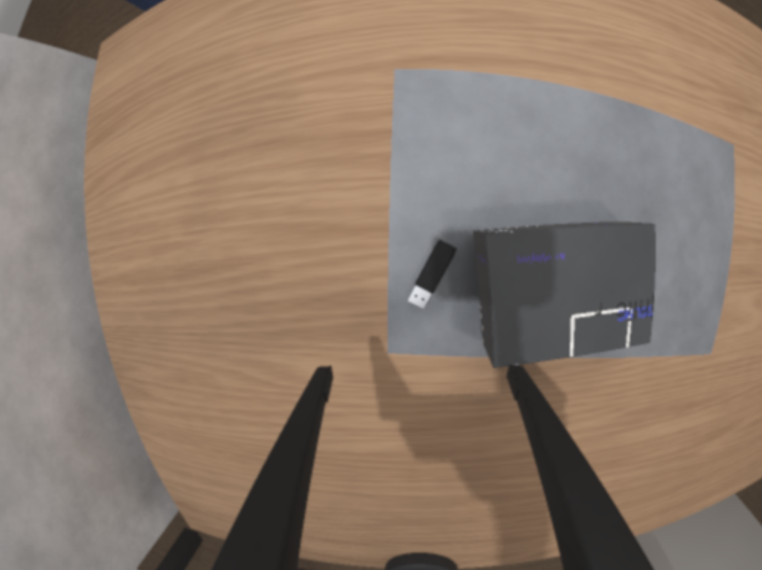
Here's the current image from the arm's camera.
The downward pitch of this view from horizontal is 76 deg.
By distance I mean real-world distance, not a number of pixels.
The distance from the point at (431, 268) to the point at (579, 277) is 9 centimetres.
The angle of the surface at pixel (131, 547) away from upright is 0 deg.
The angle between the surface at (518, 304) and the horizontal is 0 deg.
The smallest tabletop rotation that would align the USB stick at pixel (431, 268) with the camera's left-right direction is 64 deg.
